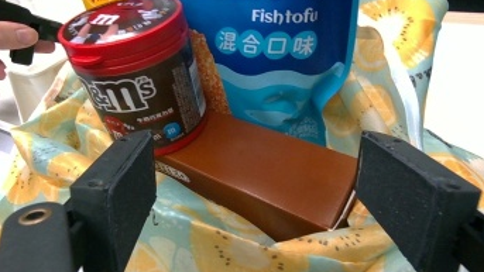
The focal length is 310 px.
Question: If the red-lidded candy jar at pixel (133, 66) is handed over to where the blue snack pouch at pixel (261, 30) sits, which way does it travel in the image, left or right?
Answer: right

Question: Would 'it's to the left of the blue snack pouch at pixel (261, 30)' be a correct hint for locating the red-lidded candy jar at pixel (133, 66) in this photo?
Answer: yes

